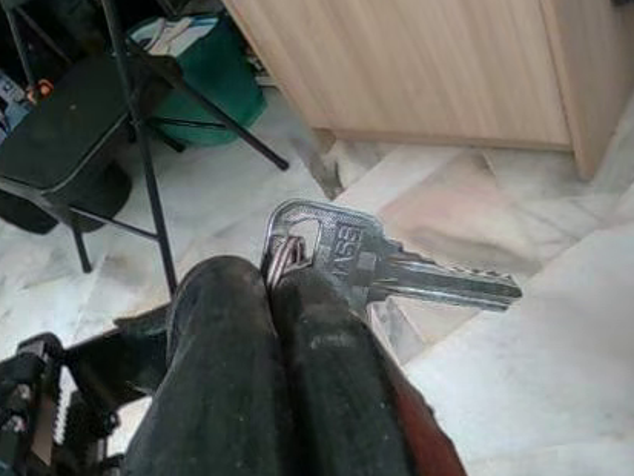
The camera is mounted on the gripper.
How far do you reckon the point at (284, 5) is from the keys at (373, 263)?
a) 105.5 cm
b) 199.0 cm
a)
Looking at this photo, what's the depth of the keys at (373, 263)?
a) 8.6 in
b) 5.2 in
b)
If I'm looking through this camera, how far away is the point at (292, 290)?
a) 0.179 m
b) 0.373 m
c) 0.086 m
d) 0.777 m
c)
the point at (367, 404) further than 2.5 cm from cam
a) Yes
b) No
a)
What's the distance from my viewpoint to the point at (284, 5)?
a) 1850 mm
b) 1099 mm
b)
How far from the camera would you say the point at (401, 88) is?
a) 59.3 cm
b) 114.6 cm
b)
